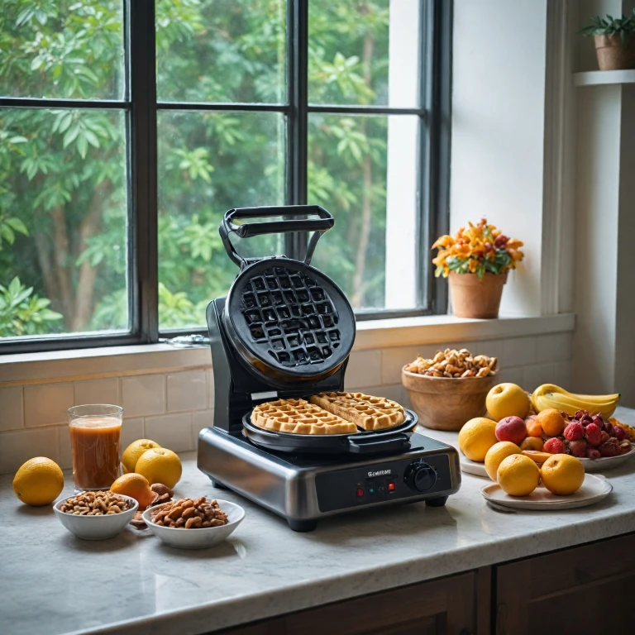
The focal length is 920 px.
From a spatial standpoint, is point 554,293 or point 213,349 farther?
point 554,293

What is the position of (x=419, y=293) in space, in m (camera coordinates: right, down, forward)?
(0.33, -0.08, 2.94)

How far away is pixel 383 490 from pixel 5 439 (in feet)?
3.00

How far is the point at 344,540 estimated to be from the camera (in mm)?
1675

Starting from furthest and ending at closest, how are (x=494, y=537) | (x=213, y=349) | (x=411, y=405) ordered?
(x=411, y=405), (x=213, y=349), (x=494, y=537)

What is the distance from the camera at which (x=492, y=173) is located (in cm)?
286

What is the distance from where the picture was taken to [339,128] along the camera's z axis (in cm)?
275

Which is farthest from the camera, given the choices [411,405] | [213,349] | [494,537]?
[411,405]

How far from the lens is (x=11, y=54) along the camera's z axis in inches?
87.7

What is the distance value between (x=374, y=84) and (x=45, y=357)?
4.35ft

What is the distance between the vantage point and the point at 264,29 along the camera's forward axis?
8.47 ft

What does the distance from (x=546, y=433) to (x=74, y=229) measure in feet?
4.22

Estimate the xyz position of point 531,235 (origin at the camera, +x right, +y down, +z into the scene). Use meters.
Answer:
(0.65, -0.25, 2.79)

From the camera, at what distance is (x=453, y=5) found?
2900mm

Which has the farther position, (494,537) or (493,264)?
(493,264)

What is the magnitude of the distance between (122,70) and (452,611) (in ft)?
5.11

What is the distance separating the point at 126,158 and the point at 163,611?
1362 mm

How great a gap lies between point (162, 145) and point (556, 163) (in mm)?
1164

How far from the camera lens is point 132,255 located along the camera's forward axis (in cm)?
242

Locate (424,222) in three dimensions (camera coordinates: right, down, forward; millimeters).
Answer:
(343, -306, 2939)

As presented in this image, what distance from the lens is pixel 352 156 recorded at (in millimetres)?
2803

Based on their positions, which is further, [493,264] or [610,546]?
[493,264]

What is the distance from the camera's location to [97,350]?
7.52 feet
